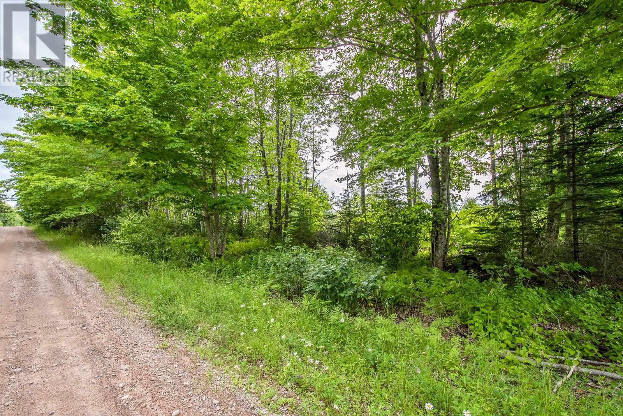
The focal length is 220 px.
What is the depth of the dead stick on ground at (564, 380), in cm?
241.8
